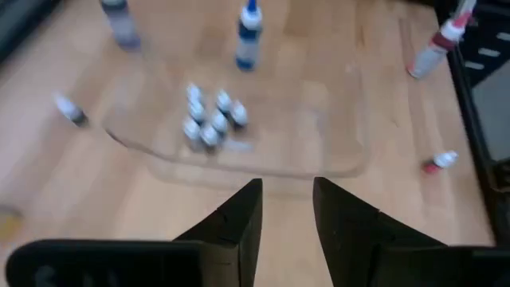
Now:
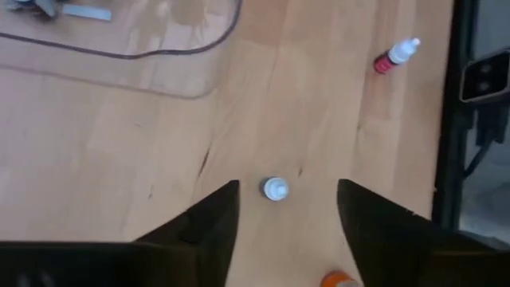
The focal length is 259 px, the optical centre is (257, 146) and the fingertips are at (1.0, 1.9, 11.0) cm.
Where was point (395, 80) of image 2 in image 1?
[442, 180]
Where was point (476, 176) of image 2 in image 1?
out of view
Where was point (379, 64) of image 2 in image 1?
[428, 169]
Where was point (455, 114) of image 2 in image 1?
[497, 202]
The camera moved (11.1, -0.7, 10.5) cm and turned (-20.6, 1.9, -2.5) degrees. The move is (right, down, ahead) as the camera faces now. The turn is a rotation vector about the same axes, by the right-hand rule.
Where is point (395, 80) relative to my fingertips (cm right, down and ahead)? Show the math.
In image 1: (442, 180)
Lens distortion: small
With the camera's turn undone = (442, 180) rotated by (20.6, -1.9, 2.5) degrees = (432, 94)
Parallax in x = 432 - 395 = 37 px
Pixels from centre = 432 - 257 = 175 px
Depth = (focal length * move right - pixels from centre * move ahead) / parallax = (259 * 11.1 - 175 * 10.5) / 37 = (2874.9 - 1837.5) / 37 = 1037.4 / 37 = 28.0 cm
Right of the camera ≈ 15.1 cm
Down from the camera ≈ -7.2 cm
From the fingertips = (right, down, depth) - fingertips = (15.1, -7.2, 28.0) - (1.0, 1.9, 11.0) = (14.1, -9.1, 17.0) cm
Would closing now pinch that exact spot? no
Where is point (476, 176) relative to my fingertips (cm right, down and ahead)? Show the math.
In image 1: out of view, so can't triangulate
Depth by eye ≈ 25.6 cm
Right of the camera ≈ 22.0 cm
Down from the camera ≈ 3.0 cm
From the fingertips = (right, down, depth) - fingertips = (22.0, 3.0, 25.6) - (1.0, 1.9, 11.0) = (21.0, 1.1, 14.6) cm
Would closing now pinch that exact spot? no
